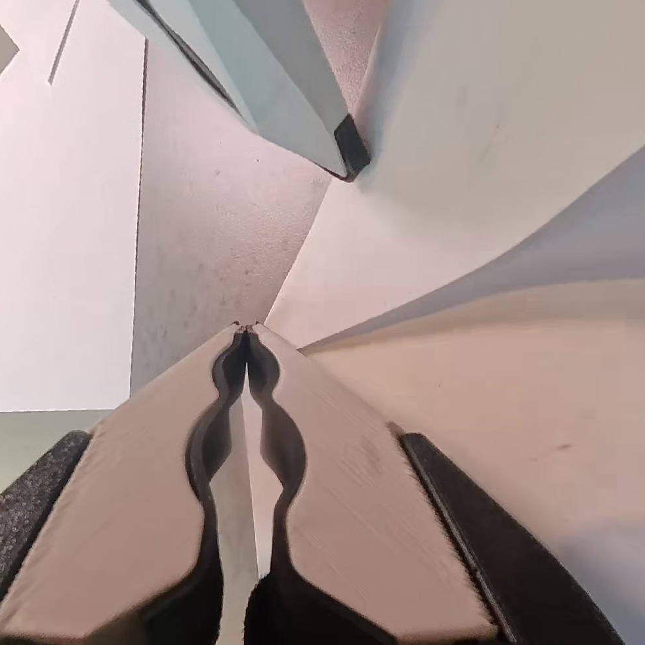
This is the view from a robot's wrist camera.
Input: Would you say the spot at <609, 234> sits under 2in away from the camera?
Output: no
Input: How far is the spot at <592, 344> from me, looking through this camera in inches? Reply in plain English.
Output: The spot at <592, 344> lies at roughly 4in from the camera.
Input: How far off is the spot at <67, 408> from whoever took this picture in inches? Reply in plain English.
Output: The camera depth at the spot at <67, 408> is 9in.
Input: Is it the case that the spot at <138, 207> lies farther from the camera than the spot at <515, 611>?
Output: yes
